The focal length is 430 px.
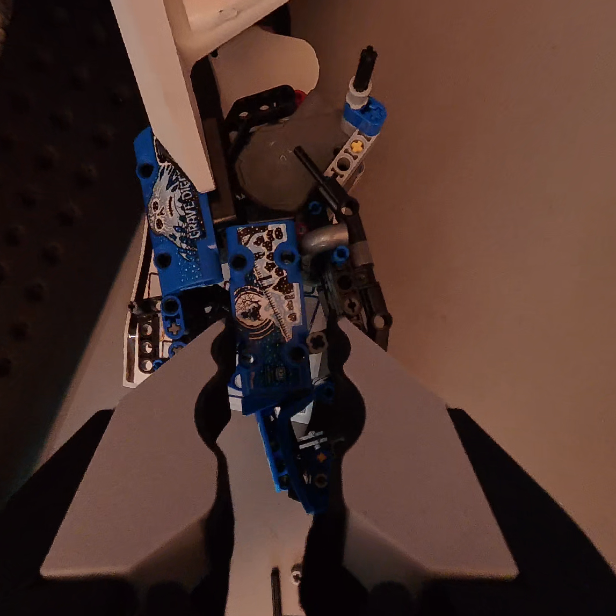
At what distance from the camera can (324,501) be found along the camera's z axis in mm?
145

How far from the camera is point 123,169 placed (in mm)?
228

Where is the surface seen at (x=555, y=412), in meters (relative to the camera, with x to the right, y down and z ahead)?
(0.121, 0.055, 0.217)

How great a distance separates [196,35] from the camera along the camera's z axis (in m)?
0.142

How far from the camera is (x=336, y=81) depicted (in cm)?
24.3

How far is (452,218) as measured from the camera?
0.232 m

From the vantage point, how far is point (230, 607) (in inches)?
8.49

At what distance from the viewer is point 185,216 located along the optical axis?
150 mm

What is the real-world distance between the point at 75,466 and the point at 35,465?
0.677ft

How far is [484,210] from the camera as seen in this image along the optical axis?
0.231 metres

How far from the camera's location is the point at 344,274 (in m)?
0.154

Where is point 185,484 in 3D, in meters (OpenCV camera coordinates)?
(-0.022, 0.031, 0.071)

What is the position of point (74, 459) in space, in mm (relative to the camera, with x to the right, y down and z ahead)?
(-44, 29, 74)
